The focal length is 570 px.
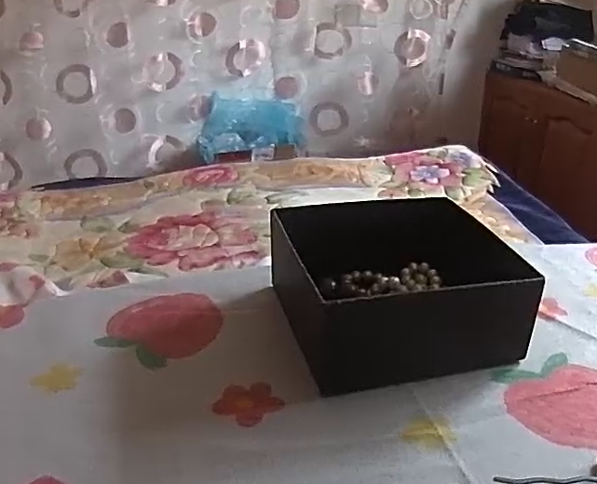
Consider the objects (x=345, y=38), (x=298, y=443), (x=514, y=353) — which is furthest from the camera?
(x=345, y=38)

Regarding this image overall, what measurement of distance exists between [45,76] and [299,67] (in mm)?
934

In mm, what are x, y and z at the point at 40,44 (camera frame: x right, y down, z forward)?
(-923, -748, 1827)

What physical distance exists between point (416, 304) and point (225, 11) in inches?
76.68

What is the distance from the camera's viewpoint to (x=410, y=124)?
226.0cm

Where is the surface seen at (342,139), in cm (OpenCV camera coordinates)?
(16.1, -40.7, 223.1)

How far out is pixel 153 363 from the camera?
1.037 feet

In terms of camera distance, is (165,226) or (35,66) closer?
(165,226)

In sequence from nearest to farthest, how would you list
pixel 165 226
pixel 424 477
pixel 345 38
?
1. pixel 424 477
2. pixel 165 226
3. pixel 345 38

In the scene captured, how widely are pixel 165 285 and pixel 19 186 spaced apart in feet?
6.18

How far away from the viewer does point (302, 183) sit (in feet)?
4.61

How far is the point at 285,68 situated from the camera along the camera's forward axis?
6.966 feet

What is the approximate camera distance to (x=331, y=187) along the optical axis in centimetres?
138.8

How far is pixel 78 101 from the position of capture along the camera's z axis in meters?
1.95

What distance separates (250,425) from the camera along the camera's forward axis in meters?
0.27

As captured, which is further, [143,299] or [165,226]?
[165,226]

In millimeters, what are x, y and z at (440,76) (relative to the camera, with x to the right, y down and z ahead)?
(539, -687, 2213)

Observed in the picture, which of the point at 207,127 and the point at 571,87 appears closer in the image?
the point at 571,87

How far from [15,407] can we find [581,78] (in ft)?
6.36

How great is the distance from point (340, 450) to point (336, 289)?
13.5 centimetres

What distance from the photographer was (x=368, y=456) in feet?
0.81

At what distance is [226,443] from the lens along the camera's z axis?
25.6 cm
